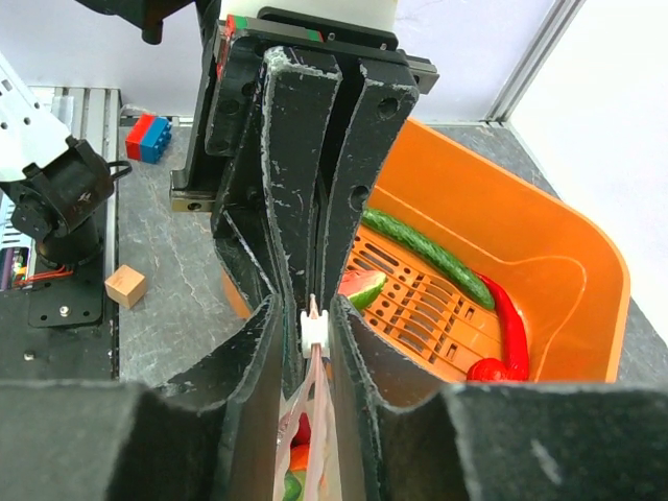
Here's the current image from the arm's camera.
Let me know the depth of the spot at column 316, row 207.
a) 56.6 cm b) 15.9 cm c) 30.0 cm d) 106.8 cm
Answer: b
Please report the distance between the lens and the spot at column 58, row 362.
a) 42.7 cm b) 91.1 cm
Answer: a
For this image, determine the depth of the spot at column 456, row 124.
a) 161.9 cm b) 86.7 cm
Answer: b
